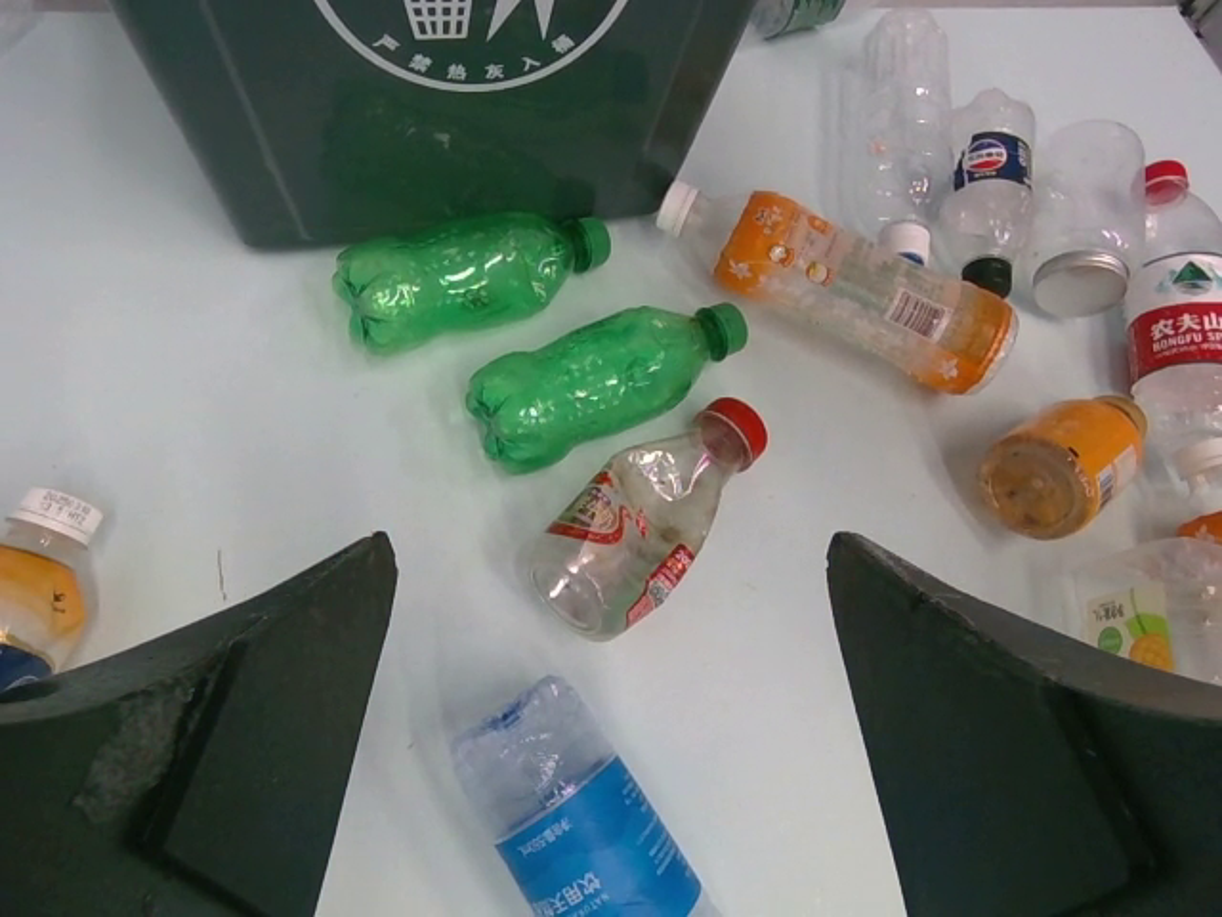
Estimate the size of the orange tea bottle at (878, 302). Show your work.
True size ≈ 21.7 cm
Endpoints: (665, 202), (1002, 360)
Size in pixels = √((1002 - 665)² + (360 - 202)²) = 372 px
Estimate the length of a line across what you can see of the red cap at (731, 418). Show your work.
True size ≈ 3.7 cm
Endpoints: (716, 399), (759, 453)
Size in pixels = √((759 - 716)² + (453 - 399)²) = 69 px
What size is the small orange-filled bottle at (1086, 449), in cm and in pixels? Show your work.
True size ≈ 10.4 cm
Endpoints: (998, 516), (1139, 411)
Size in pixels = √((1139 - 998)² + (516 - 411)²) = 176 px
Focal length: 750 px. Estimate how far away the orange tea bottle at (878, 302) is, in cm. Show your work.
Distance = focal length × true size / size in pixels = 750 × 21.7 / 372 = 43.8 cm
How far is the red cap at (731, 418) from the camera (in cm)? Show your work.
Distance = focal length × true size / size in pixels = 750 × 3.7 / 69 = 40.2 cm
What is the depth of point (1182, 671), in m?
0.356
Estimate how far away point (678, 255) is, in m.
0.482
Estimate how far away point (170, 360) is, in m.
0.395
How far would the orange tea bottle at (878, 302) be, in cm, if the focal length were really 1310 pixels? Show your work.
Distance = focal length × true size / size in pixels = 1310 × 21.7 / 372 = 76.4 cm
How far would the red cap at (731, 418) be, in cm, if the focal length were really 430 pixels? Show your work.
Distance = focal length × true size / size in pixels = 430 × 3.7 / 69 = 23.1 cm
